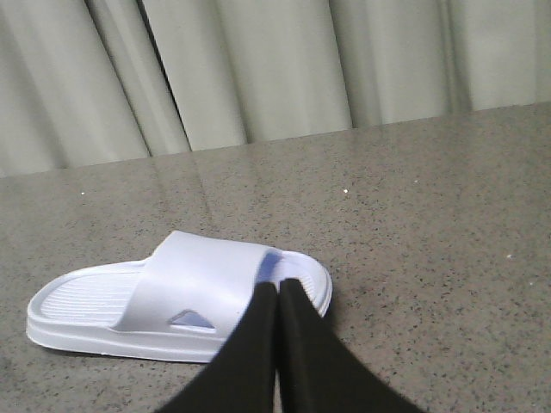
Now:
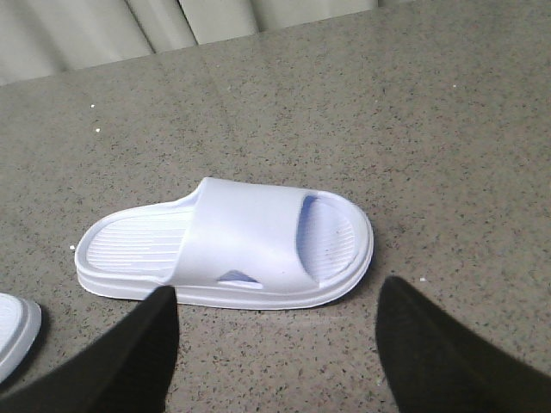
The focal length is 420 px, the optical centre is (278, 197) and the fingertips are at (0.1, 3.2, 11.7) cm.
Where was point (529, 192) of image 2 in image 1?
[485, 260]
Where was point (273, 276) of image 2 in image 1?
[227, 317]
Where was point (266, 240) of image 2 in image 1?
[224, 282]
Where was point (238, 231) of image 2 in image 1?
[197, 272]
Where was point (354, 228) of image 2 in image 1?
[314, 280]
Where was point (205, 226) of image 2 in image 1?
[163, 270]
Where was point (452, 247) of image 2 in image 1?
[411, 306]
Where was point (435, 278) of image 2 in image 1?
[393, 333]
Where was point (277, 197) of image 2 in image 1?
[240, 249]
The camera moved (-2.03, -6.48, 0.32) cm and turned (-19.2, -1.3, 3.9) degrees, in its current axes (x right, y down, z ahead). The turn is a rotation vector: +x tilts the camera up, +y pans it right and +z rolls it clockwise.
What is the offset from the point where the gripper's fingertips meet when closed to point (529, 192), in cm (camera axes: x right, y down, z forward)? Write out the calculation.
Match in image 1: (485, 260)
Lens distortion: small
Corrected for the turn = (485, 260) rotated by (19.2, 1.3, -3.9) degrees = (499, 103)
Disparity in y = 103 − 192 = -89 px
Pixels from centre = 103 − 197 = -94 px
Depth = (focal length × move down − pixels from centre × move ahead) / disparity = (420 × (-6.48) − (-94) × 0.32) / (-89) = (-2721.6 − (-30.08)) / (-89) = -2691.52 / (-89) = 30.2 cm
Right of the camera ≈ 17.8 cm
Down from the camera ≈ -0.4 cm
Offset = (right, down, depth) − fingertips = (17.8, -0.4, 30.2) − (0.1, 3.2, 11.7) = (17.7, -3.6, 18.5) cm
Is that point where the fingertips would close? no
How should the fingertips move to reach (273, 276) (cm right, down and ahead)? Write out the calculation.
Match in image 1: (227, 317)
Lens distortion: small
Corrected for the turn = (227, 317) rotated by (19.2, 1.3, -3.9) degrees = (242, 176)
Disparity in y = 176 − 276 = -100 px
Pixels from centre = 176 − 197 = -21 px
Depth = (focal length × move down − pixels from centre × move ahead) / disparity = (420 × (-6.48) − (-21) × 0.32) / (-100) = (-2721.6 − (-6.72)) / (-100) = -2714.88 / (-100) = 27.1 cm
Right of the camera = (x − centre x) × depth / focal length = (273 − 278) × 27.1 / 420 = -0.3 cm
Down from the camera = (y − centre y) × depth / focal length = (276 − 197) × 27.1 / 420 = 5.1 cm
Offset = (right, down, depth) − fingertips = (-0.3, 5.1, 27.1) − (0.1, 3.2, 11.7) = (-0.4, 1.9, 15.4) cm
Is that point where the fingertips would close? no
